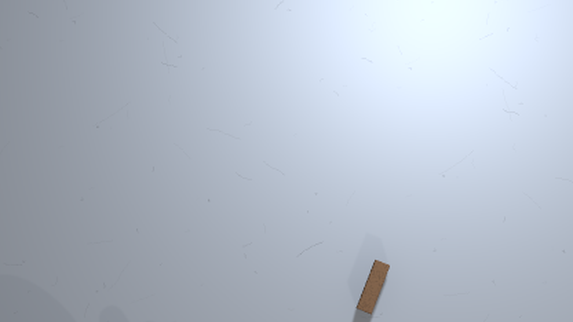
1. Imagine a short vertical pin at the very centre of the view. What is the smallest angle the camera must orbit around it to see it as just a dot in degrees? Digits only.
12
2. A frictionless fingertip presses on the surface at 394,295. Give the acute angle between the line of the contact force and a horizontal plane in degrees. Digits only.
90
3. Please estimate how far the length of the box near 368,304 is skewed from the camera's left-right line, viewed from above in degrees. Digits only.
67
